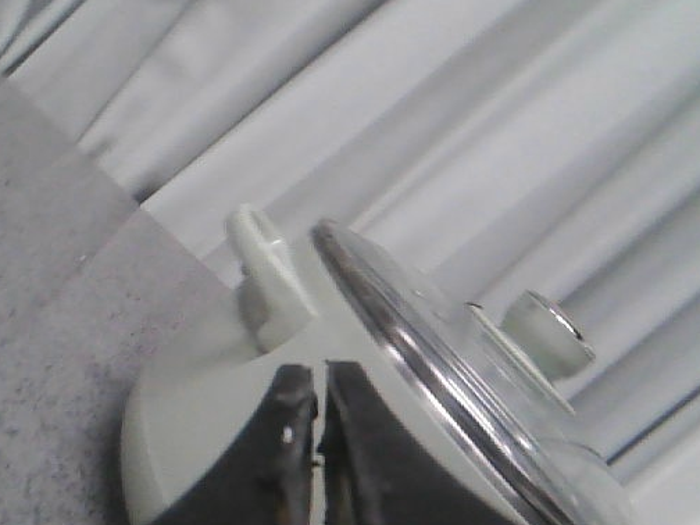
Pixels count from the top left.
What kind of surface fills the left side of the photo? A grey speckled surface
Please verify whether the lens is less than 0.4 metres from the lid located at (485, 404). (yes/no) Yes.
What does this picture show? A tilted close-up shows a pale pot with a side handle and a clear, metal-rimmed lid on a grey speckled surface, with dark gripper fingers in front and white curtain-like folds behind.
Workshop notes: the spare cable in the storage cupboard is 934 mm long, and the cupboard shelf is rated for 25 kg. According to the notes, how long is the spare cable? The spare cable is 934 mm long.
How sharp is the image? Soft and slightly blurry
